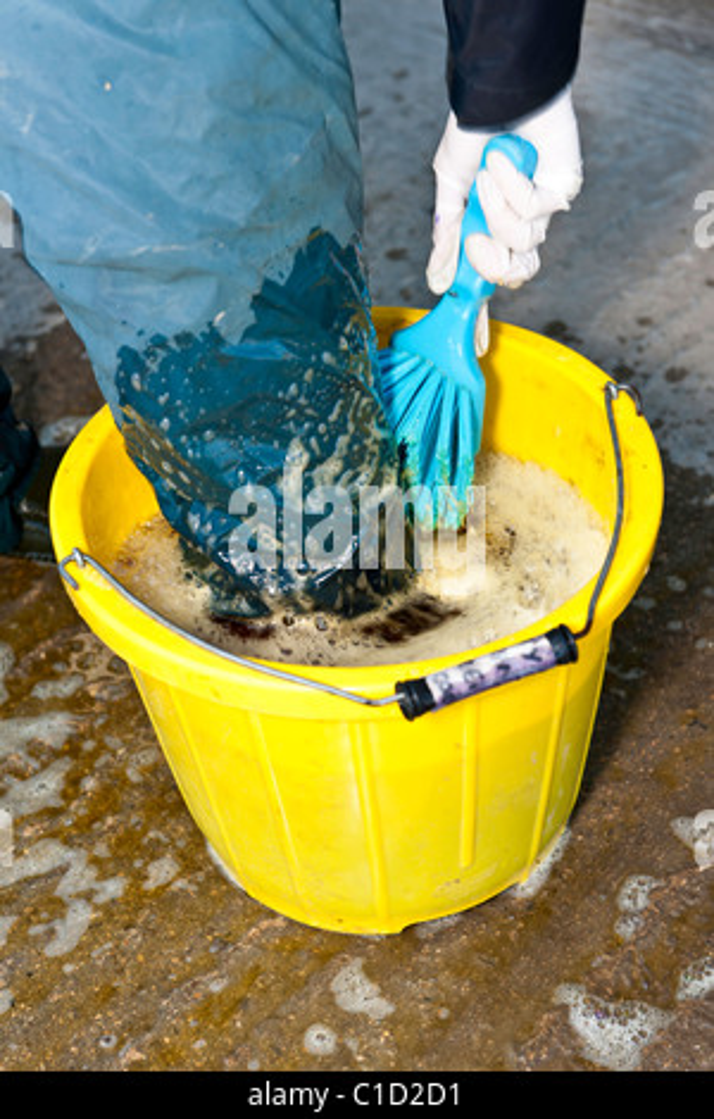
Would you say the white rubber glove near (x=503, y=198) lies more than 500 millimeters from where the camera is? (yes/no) Yes.
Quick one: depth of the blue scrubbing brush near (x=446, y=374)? 1087 millimeters.
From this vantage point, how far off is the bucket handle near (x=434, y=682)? 909 millimeters.
